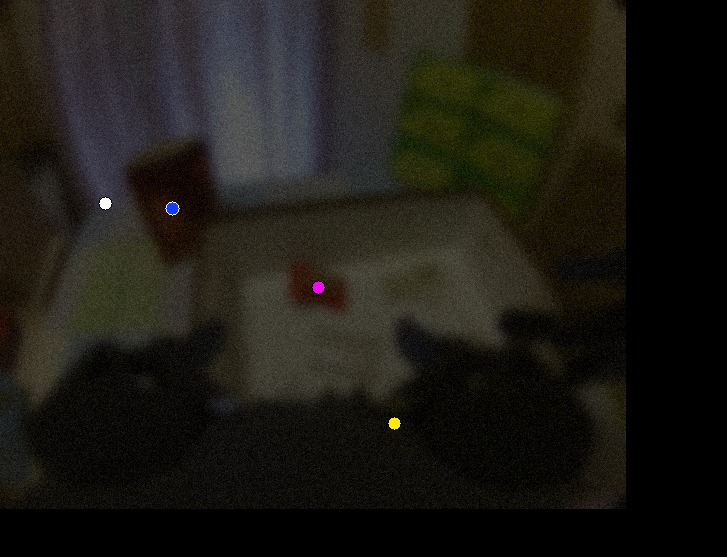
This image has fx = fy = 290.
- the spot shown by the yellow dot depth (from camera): 5.3 centimetres
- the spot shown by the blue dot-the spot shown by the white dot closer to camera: The spot shown by the blue dot
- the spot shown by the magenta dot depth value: 32.4 centimetres
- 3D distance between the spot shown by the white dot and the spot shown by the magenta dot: 144.2 centimetres
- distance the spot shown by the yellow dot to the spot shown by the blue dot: 33.2 centimetres
